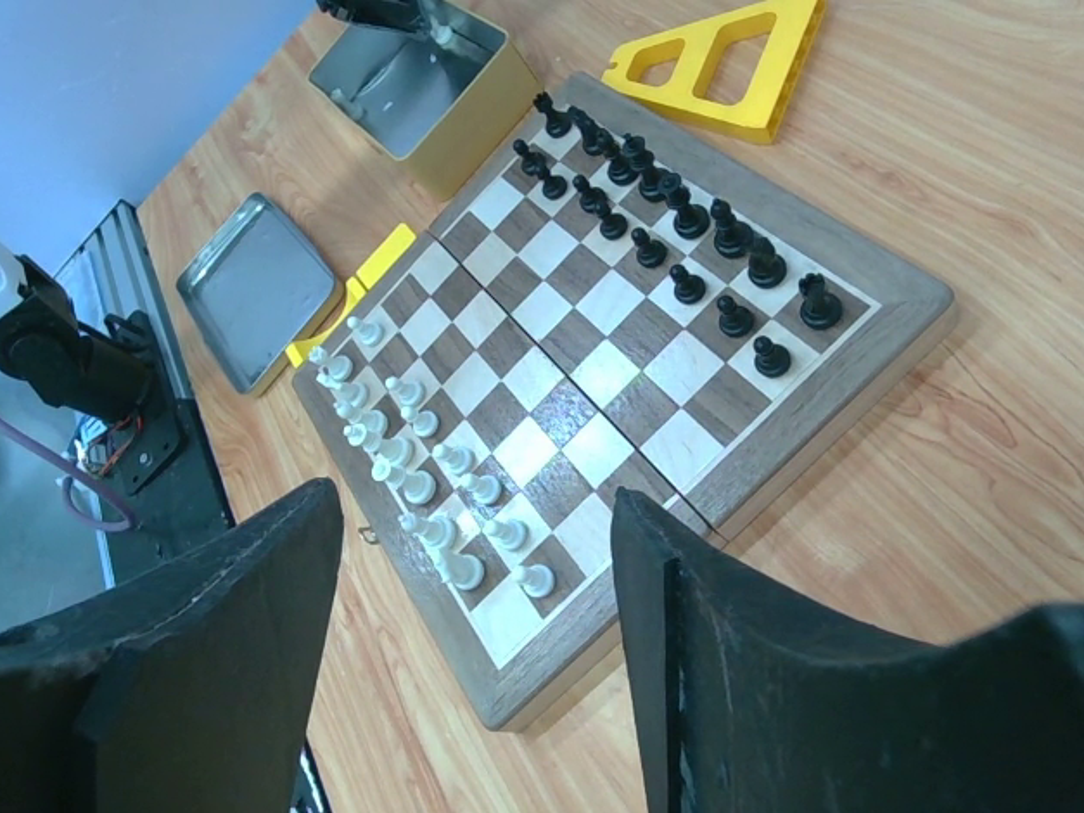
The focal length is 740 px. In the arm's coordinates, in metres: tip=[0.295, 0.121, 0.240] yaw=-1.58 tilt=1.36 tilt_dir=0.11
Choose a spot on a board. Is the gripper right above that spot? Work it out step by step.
Board: at (548, 341)
Spot straight below the gripper: (738, 648)
Error right in the picture ≈ -0.076 m
Error up in the picture ≈ 0.167 m
Picture right, in the arm's axes = (cos(yaw), sin(yaw)) = (cos(-1.58), sin(-1.58)) = (-0.009, -1.000)
Picture up, in the arm's axes = (-sin(yaw), cos(yaw)) = (1.000, -0.009)
Move = error right × picture right + error up × picture up = -0.076 × (-0.009, -1.000) + 0.167 × (1.000, -0.009) = (0.168, 0.074) m
Target = tip + move = (0.295, 0.121) + (0.168, 0.074) = (0.463, 0.195) m
Length of the move = √(0.168² + 0.074²) = 0.184 m
Lined up (within 0.02 m)? 0.184 ≥ 0.02, so no
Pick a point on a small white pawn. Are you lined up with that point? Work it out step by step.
Small white pawn: at (533, 578)
Spot straight below the gripper: (738, 648)
Error right in the picture ≈ -0.085 m
Error up in the picture ≈ 0.035 m
Picture right, in the arm's axes = (cos(yaw), sin(yaw)) = (cos(-1.58), sin(-1.58)) = (-0.009, -1.000)
Picture up, in the arm's axes = (-sin(yaw), cos(yaw)) = (1.000, -0.009)
Move = error right × picture right + error up × picture up = -0.085 × (-0.009, -1.000) + 0.035 × (1.000, -0.009) = (0.036, 0.085) m
Target = tip + move = (0.295, 0.121) + (0.036, 0.085) = (0.331, 0.206) m
Length of the move = √(0.036² + 0.085²) = 0.092 m
Lined up (within 0.02 m)? 0.092 ≥ 0.02, so no
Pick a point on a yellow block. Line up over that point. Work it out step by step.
Yellow block: at (690, 44)
Spot straight below the gripper: (738, 648)
Error right in the picture ≈ 0.026 m (measured parallel to the ground, though from here the point appears left of the landing spot)
Error up in the picture ≈ 0.353 m
Picture right, in the arm's axes = (cos(yaw), sin(yaw)) = (cos(-1.58), sin(-1.58)) = (-0.009, -1.000)
Picture up, in the arm's axes = (-sin(yaw), cos(yaw)) = (1.000, -0.009)
Move = error right × picture right + error up × picture up = 0.026 × (-0.009, -1.000) + 0.353 × (1.000, -0.009) = (0.353, -0.029) m
Target = tip + move = (0.295, 0.121) + (0.353, -0.029) = (0.648, 0.092) m
Length of the move = √(0.353² + (-0.029)²) = 0.354 m
Lined up to begin with (within 0.02 m)? 0.354 ≥ 0.02, so no
